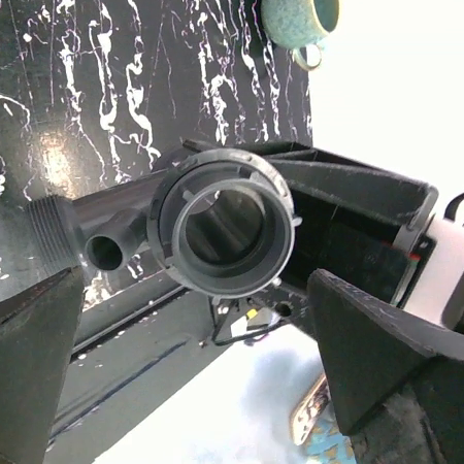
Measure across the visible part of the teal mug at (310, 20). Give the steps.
Physical span ~ 11.3 cm
Opposite edges: (262, 20), (337, 20)
Span in pixels = 337 - 262 = 75 px
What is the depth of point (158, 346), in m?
0.479
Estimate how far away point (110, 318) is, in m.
0.433
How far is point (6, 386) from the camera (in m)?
0.088
